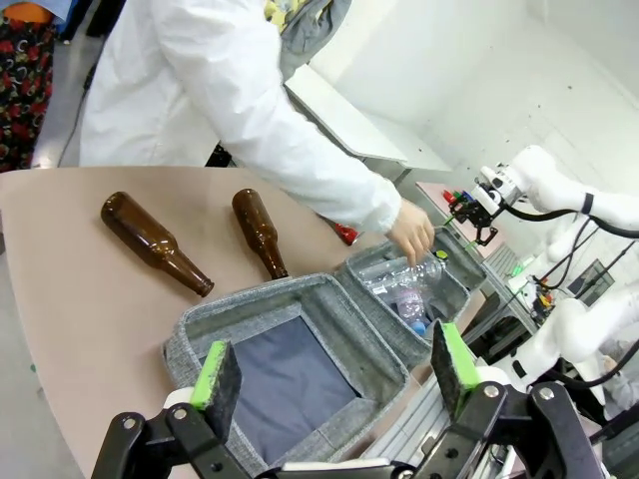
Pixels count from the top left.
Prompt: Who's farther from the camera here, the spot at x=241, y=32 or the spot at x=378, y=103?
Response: the spot at x=378, y=103

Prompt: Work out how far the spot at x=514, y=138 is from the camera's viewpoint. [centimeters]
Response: 344.2 cm

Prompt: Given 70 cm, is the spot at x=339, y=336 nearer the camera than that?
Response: yes

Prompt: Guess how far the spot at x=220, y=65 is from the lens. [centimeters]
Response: 43.6 cm

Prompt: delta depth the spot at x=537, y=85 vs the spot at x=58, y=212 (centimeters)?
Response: 274.3 cm

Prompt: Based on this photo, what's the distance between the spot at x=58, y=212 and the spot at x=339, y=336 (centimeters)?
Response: 47.1 cm

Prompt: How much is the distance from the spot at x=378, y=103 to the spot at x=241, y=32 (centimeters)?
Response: 261.6 cm

